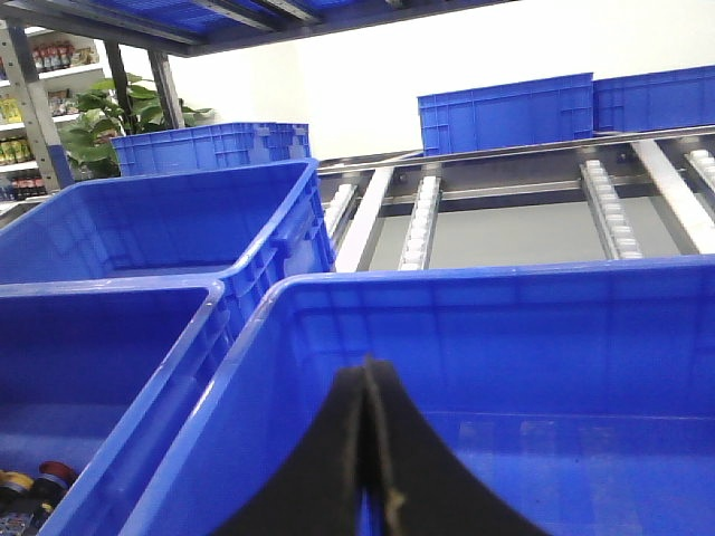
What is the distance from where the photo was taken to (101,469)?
0.34m

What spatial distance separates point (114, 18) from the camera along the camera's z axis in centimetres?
164.0

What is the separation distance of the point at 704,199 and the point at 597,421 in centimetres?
56.0

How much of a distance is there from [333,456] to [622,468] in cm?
46.3

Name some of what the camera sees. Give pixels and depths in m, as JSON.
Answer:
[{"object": "box", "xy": [503, 324], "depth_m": 0.471}]

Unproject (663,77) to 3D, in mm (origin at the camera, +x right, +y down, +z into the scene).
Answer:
(899, -517, 1615)

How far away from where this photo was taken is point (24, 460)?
59.3cm

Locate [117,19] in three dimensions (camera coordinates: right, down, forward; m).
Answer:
(-0.703, -0.702, 1.652)

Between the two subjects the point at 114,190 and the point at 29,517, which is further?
the point at 114,190

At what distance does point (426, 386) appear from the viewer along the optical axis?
52.6 cm

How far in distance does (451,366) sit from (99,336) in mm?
366

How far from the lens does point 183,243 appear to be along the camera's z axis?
906mm

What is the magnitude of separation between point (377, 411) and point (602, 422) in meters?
0.48

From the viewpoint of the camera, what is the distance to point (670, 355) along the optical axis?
0.46 metres

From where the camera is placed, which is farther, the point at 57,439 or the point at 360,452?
the point at 57,439

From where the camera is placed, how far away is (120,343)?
0.58m

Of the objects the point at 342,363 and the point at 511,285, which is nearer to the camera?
the point at 511,285

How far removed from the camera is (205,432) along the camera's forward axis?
35.7 centimetres
